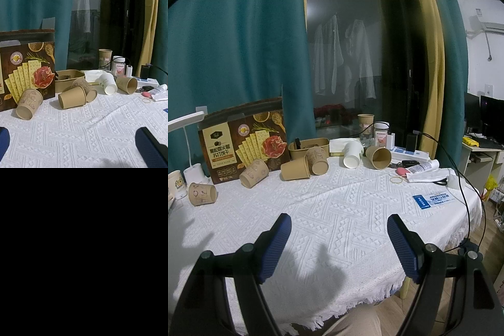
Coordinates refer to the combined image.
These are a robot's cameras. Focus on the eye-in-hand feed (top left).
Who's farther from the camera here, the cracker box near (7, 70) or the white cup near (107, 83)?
the white cup
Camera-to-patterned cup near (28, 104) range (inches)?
17 inches
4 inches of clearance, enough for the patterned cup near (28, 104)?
yes
